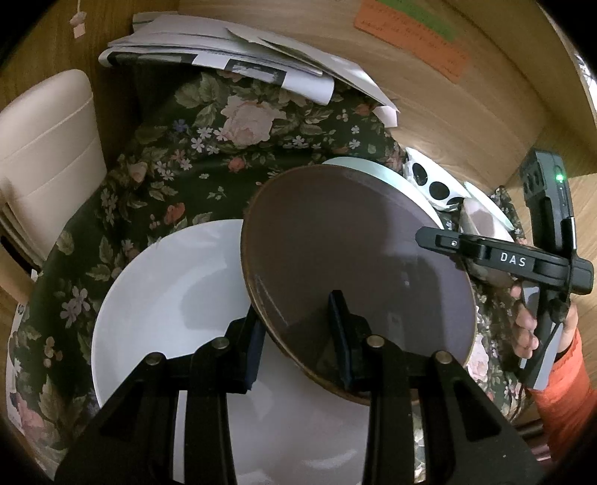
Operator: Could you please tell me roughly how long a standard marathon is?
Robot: A standard marathon is about 42.2 kilometres, or 26.2 miles, long.
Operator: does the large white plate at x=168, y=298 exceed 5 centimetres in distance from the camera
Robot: yes
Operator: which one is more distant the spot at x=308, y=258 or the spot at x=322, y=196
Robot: the spot at x=322, y=196
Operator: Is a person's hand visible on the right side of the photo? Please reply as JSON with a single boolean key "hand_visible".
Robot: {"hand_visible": true}
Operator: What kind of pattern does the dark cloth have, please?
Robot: A floral pattern with leaves
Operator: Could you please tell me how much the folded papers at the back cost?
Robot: I'm afraid the photo can't show what the papers cost.
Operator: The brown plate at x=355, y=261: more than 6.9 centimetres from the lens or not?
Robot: yes
